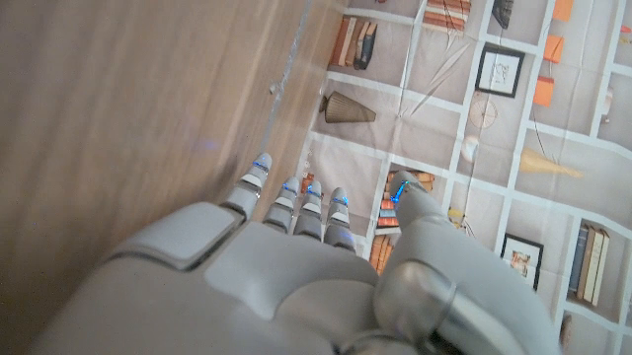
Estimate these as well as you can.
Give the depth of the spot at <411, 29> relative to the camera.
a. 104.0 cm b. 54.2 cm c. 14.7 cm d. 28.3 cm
b.
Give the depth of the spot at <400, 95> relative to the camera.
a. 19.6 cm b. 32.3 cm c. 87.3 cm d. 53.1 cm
d.
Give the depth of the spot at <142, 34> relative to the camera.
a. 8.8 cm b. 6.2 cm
a.
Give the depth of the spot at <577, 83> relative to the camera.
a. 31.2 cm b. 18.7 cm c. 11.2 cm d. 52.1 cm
d.
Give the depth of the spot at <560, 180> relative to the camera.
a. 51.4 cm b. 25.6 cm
a.
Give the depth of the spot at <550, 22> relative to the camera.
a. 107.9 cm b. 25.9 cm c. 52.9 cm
c.
